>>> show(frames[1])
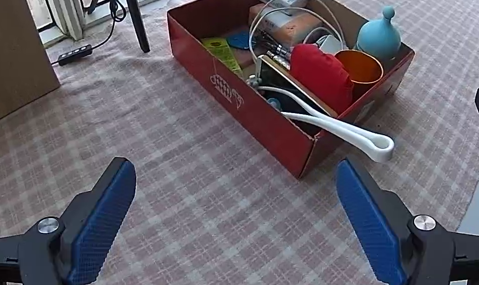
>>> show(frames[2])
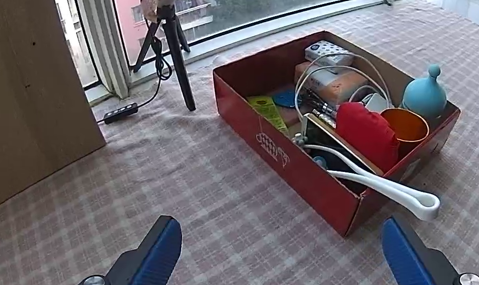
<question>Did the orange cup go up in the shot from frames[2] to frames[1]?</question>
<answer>yes</answer>
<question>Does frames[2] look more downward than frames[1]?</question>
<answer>no</answer>
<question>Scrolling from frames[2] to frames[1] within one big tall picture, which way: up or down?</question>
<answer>down</answer>
